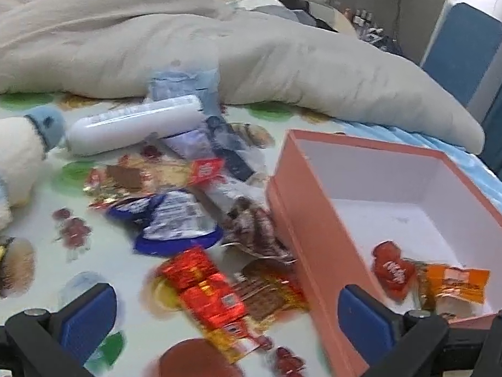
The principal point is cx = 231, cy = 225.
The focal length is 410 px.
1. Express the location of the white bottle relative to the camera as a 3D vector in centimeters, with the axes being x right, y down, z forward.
(-17.2, -9.9, 59.6)
